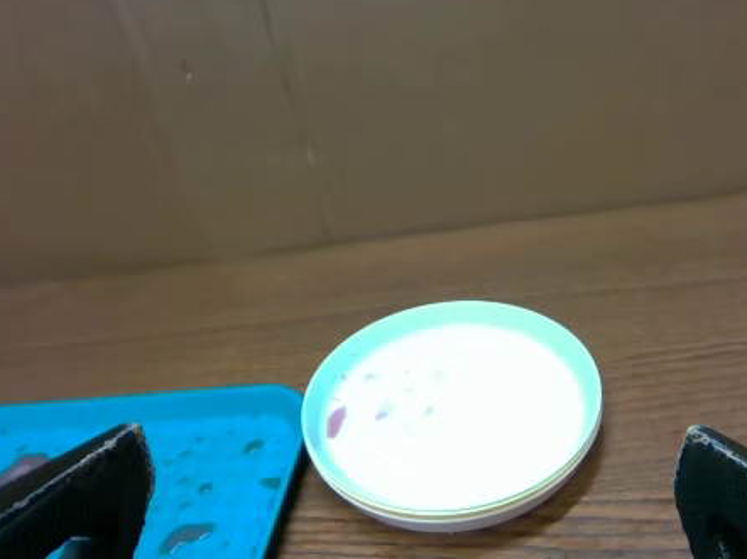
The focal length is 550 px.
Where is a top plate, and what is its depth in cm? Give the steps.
Position in the image: (455, 397)
Edge pixels: (305, 407), (600, 407)
Apparent size = 600 - 305 = 295 px
True size: about 18.2 cm
Depth = focal length * true size / apparent size = 550 * 18.2 / 295 = 33.9 cm
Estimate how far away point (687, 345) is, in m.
0.383
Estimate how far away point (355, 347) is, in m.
0.403
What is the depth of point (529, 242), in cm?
57.1
